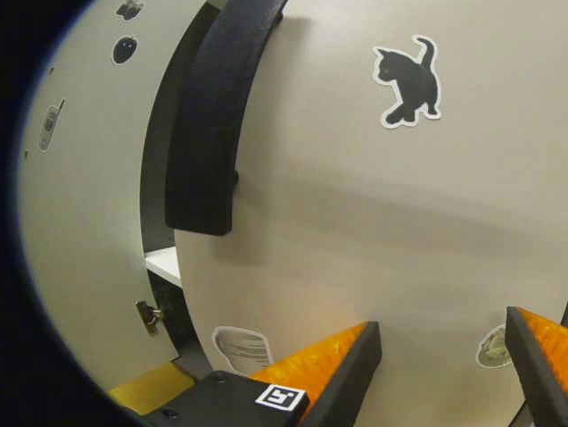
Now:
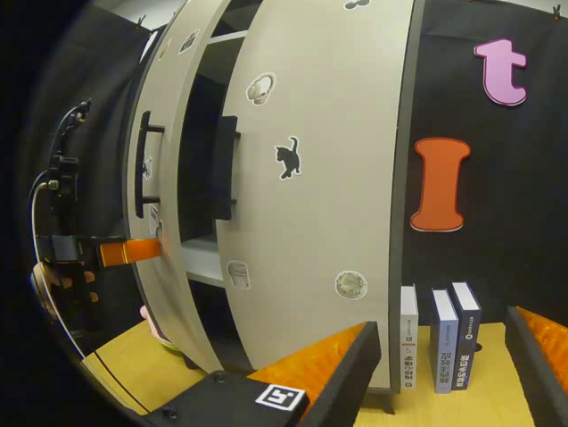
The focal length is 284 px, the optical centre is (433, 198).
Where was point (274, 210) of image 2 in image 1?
[356, 215]
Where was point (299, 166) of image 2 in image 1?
[440, 106]
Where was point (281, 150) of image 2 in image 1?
[393, 65]
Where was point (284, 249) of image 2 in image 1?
[376, 313]
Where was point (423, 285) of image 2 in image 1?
hidden
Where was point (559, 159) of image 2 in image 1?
out of view
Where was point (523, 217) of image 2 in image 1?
out of view
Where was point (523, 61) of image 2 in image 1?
out of view
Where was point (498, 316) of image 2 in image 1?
out of view
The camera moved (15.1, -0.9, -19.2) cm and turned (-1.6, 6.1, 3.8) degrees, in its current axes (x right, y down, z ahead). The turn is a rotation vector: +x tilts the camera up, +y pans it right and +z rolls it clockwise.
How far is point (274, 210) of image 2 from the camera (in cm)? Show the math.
In image 1: (356, 215)
Lens distortion: too large to triangulate
Estimated depth ≈ 31.7 cm
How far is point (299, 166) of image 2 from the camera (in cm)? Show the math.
In image 1: (440, 106)
Lens distortion: too large to triangulate
Estimated depth ≈ 32.0 cm
